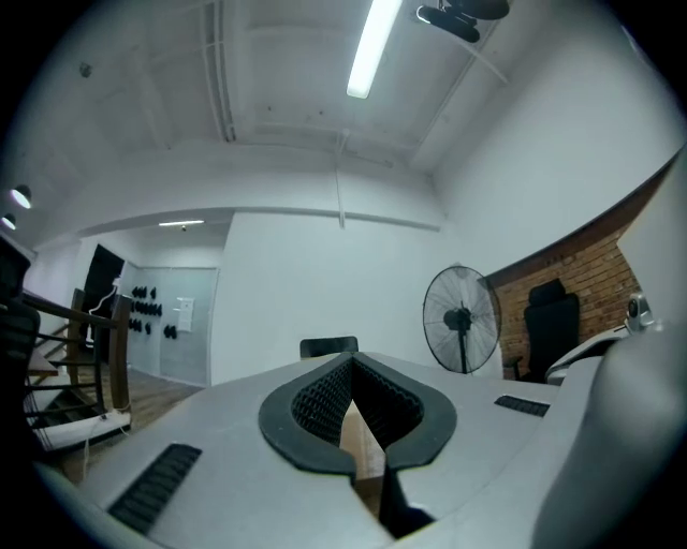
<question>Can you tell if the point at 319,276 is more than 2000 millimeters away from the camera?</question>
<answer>no</answer>
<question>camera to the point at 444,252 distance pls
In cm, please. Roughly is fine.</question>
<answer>Approximately 169 centimeters.</answer>
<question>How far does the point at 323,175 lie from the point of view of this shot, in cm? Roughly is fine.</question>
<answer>The camera is 159 centimeters from the point at 323,175.</answer>
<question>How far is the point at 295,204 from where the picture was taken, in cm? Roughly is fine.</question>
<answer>Approximately 138 centimeters.</answer>
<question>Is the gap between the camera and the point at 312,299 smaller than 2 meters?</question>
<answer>yes</answer>
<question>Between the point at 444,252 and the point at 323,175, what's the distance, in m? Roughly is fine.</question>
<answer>I'd say 1.60 meters.</answer>
